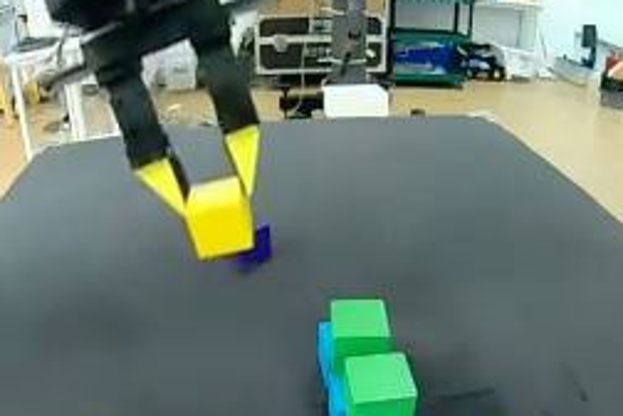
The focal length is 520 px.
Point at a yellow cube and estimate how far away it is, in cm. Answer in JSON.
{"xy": [216, 206], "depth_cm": 26.4}
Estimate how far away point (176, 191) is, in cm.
26.9
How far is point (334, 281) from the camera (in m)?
0.405
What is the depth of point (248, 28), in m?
3.806
